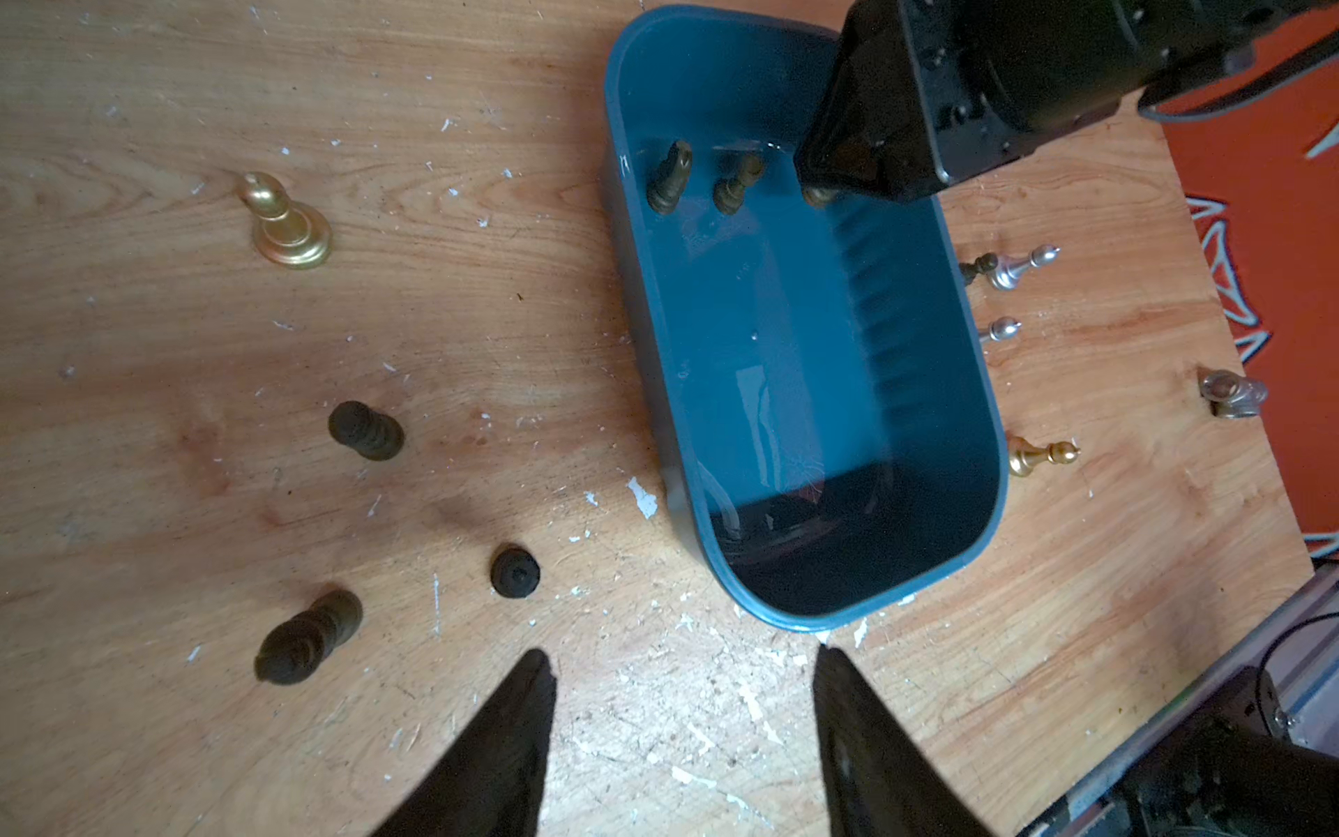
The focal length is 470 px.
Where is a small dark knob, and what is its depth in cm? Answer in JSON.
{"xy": [365, 428], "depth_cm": 15.1}
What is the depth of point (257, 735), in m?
0.161
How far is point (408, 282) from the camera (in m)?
0.202
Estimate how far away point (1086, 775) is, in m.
0.295
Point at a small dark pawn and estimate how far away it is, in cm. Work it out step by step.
Pixel: (300, 643)
Edge pixels: (290, 619), (325, 657)
Span in the image = sqrt((325 - 290)^2 + (657 - 619)^2) = 52 px
Physical span ≈ 1.5 cm
Distance from the camera = focal length * physical span / span in the image = 470 * 1.5 / 52 = 13.6 cm
